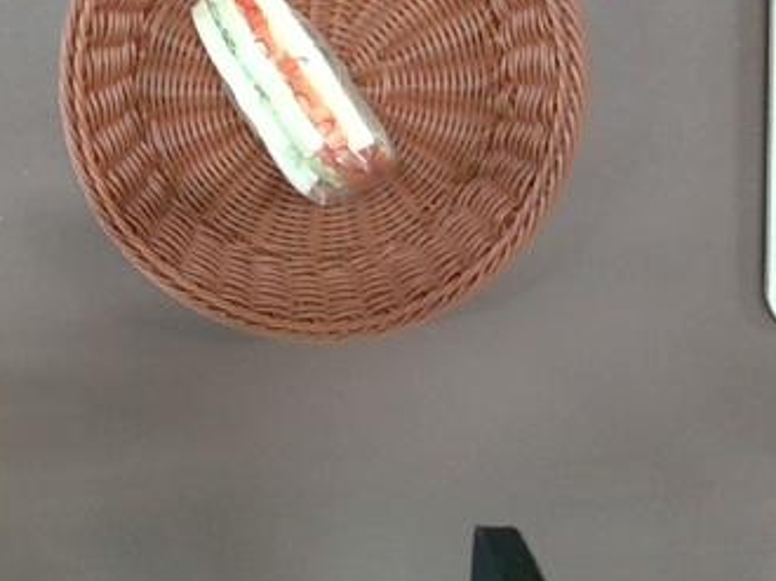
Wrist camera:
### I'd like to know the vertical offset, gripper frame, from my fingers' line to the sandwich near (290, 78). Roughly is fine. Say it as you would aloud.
up three inches

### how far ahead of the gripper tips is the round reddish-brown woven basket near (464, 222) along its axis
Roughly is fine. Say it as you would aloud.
sixteen inches

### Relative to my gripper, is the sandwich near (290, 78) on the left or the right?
right

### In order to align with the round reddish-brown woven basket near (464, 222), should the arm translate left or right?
right

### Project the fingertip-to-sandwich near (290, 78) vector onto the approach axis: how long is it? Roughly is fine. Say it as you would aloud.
twelve inches

